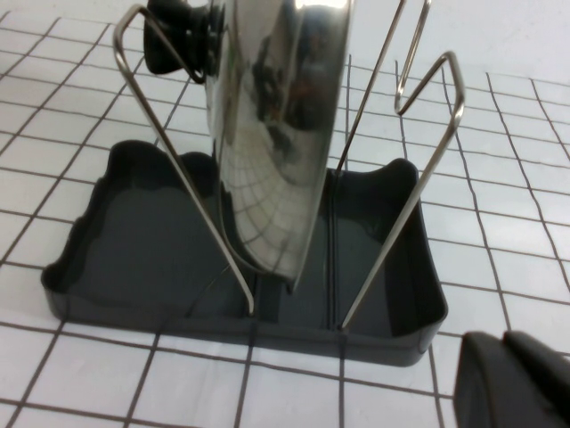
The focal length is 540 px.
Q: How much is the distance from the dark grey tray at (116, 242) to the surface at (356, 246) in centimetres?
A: The distance from the dark grey tray at (116, 242) to the surface at (356, 246) is 15.1 cm.
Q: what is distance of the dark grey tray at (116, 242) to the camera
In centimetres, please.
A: The range from the camera to the dark grey tray at (116, 242) is 32.7 cm.
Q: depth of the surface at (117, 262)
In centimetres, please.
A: Measured from the camera, the surface at (117, 262) is 31.5 cm away.
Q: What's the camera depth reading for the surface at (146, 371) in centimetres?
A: The distance from the camera to the surface at (146, 371) is 26.8 cm.
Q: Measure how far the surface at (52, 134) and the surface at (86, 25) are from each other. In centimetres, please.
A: The surface at (86, 25) lies at a distance from the surface at (52, 134) of about 18.1 cm.
